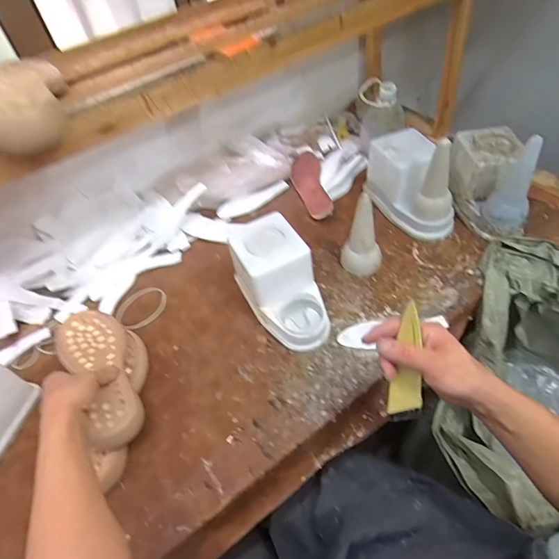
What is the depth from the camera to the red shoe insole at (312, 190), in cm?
83.7
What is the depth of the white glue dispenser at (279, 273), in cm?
61.6
